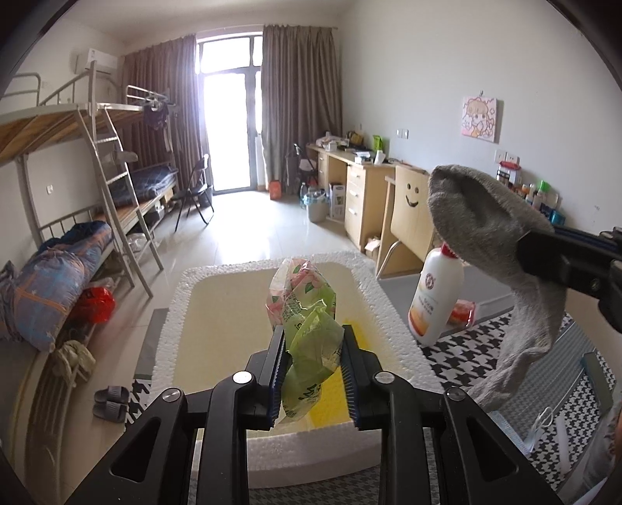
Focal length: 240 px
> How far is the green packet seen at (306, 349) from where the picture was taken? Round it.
0.1 meters
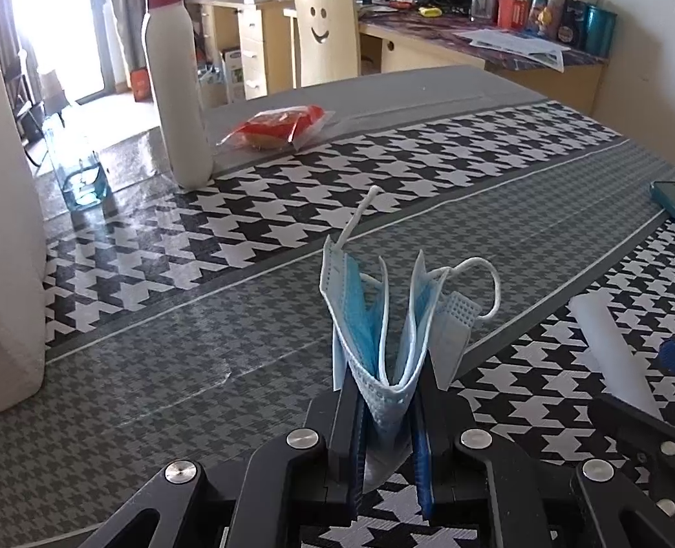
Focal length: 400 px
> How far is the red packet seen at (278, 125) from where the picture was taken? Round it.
0.3 meters
